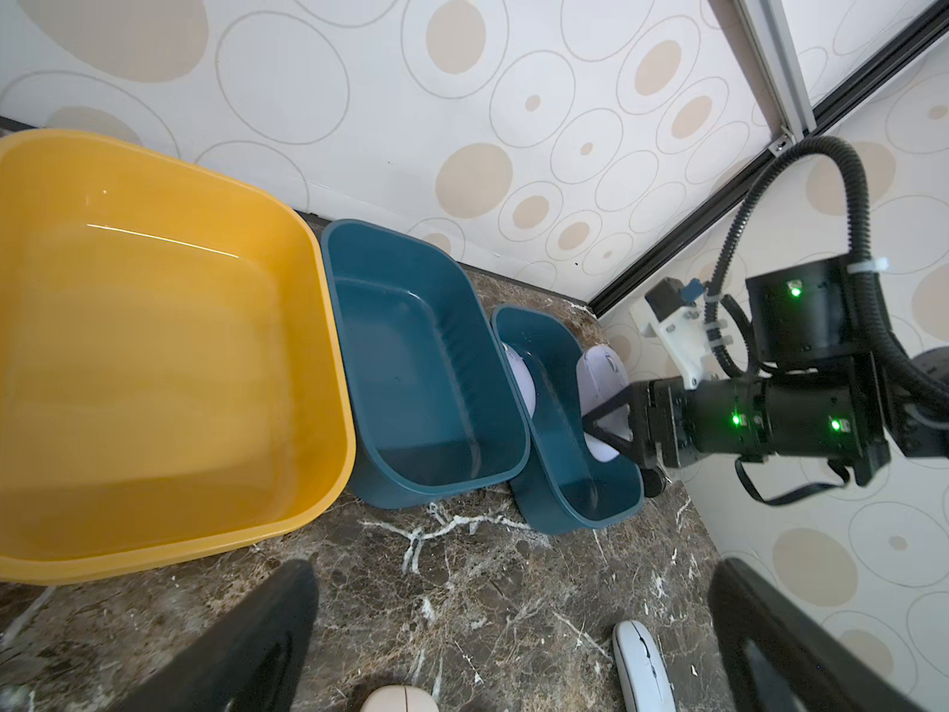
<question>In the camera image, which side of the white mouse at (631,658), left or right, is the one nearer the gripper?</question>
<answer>left</answer>
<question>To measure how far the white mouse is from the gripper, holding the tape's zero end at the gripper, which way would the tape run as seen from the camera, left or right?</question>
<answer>right</answer>
